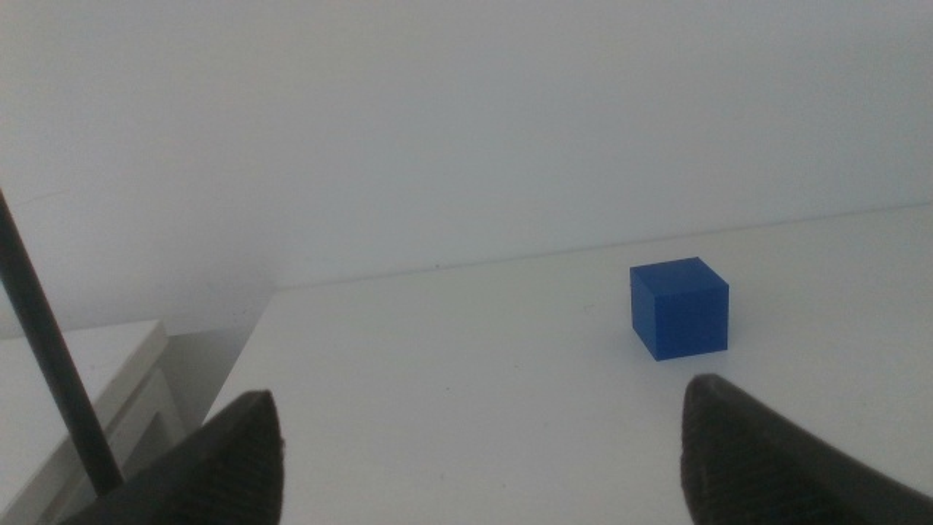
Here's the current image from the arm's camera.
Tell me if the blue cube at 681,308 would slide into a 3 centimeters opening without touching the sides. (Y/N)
N
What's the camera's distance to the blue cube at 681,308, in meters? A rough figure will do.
0.42 meters
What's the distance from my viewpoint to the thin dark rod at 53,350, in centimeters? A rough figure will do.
38 centimeters
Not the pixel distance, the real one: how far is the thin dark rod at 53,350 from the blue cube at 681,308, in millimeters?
379 millimeters
